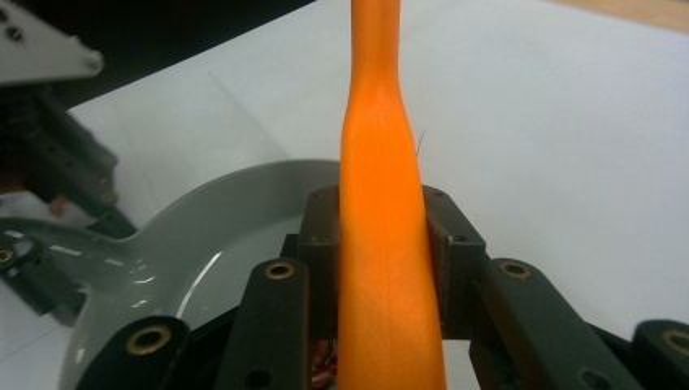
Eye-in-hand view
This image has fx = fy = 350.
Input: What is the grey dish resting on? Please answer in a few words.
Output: A white surface
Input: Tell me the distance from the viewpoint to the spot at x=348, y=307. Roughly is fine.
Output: Depth: 0.08 metres.
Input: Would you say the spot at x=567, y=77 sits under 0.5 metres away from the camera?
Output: Yes.
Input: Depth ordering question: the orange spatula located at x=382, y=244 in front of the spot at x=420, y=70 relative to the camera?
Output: Yes.
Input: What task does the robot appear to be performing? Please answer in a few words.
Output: Using a held utensil with a pan-like dish
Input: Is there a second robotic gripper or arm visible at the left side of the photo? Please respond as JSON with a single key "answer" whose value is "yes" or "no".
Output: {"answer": "yes"}
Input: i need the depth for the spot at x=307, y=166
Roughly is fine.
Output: Roughly 0.19 metres from the viewpoint.
